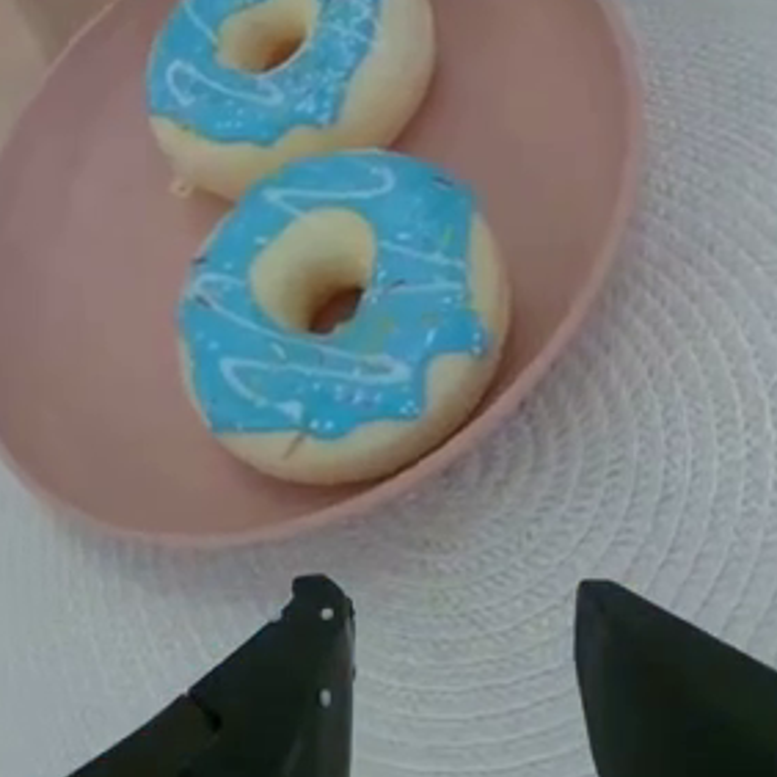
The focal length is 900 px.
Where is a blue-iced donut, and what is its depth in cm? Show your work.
Location: (287, 73)
Edge pixels: (147, 78), (428, 78)
Size in the image = 428 − 147 = 281 px
True size ≈ 7.8 cm
Distance from the camera = focal length × true size / size in the image = 900 × 7.8 / 281 = 25.0 cm
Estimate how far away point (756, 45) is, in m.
0.224
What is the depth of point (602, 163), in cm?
20.5
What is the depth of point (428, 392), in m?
0.192
